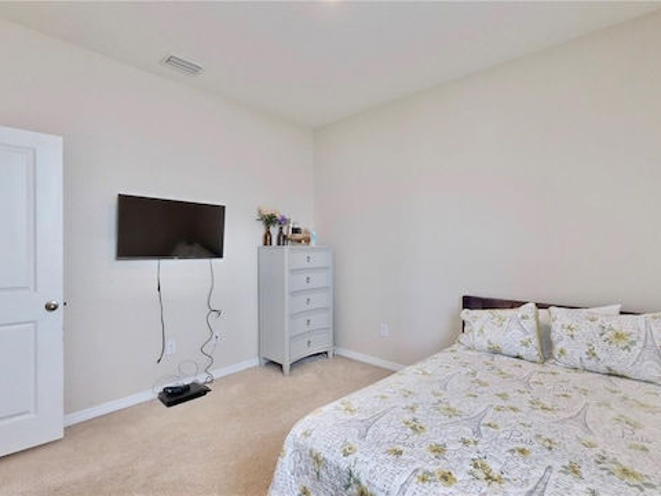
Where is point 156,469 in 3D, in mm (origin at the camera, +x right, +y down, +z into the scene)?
(-962, 1224, 1911)

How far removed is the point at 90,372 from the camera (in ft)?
8.26

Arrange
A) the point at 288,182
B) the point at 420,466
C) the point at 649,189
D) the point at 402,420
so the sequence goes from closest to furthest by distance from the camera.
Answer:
the point at 420,466, the point at 402,420, the point at 649,189, the point at 288,182

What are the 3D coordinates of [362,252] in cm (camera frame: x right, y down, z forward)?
(35, 5, 361)

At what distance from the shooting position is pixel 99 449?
6.88 ft

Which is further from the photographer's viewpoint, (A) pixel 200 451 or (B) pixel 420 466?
(A) pixel 200 451

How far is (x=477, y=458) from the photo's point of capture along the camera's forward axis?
1.08 m

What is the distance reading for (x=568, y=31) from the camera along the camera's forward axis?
223cm

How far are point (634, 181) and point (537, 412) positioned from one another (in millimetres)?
1656

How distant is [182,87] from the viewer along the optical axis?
301cm

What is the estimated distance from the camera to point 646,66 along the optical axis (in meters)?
2.04

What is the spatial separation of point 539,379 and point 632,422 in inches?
17.9

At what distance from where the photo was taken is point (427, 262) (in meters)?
3.10

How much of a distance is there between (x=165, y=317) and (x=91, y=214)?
0.98 metres

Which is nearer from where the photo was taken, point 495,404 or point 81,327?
point 495,404

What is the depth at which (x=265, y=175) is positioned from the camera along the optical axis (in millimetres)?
3637

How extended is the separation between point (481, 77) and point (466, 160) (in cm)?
66

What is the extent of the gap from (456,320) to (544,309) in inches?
29.2

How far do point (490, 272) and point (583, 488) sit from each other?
1929mm

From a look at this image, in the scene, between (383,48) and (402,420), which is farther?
(383,48)

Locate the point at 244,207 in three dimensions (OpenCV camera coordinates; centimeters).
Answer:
(-86, -41, 346)

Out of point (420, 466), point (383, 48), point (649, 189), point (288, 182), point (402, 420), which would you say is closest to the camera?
point (420, 466)

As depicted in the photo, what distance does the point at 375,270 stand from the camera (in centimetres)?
351
